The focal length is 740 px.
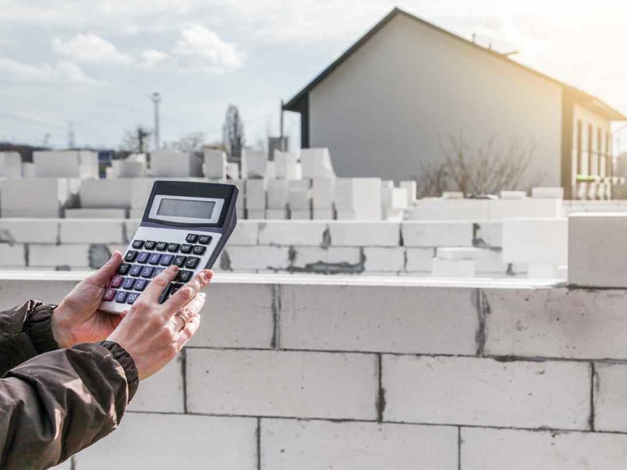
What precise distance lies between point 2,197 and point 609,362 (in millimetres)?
13620

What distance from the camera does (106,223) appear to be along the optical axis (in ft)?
33.0

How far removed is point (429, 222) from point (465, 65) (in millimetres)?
24154

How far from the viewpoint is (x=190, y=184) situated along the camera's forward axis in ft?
6.41

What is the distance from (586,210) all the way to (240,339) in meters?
18.3

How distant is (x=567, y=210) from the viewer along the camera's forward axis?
20.3 metres

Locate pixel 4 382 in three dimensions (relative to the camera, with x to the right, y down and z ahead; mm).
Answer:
(-593, 284, 1422)

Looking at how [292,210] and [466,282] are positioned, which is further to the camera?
[292,210]

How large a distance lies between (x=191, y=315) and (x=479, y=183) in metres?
32.3

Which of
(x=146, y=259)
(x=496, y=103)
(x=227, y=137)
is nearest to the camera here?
(x=146, y=259)

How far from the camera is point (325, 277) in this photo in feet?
11.7

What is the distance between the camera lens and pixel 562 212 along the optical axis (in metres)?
16.1

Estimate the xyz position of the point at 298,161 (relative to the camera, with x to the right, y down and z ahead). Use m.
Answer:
(-0.46, -2.33, 23.39)

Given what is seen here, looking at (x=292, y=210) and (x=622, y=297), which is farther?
(x=292, y=210)

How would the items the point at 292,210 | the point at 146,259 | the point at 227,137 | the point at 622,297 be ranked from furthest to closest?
the point at 227,137
the point at 292,210
the point at 622,297
the point at 146,259

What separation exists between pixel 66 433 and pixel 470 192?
32927mm

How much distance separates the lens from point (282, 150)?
30328 mm

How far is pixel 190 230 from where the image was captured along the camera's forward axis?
187cm

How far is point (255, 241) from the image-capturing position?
10.1m

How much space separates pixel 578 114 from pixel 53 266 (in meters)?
28.4

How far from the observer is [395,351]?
3149 millimetres

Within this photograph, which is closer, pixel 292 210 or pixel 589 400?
pixel 589 400

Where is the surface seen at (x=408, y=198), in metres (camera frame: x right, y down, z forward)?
(2.90, -1.10, 22.60)
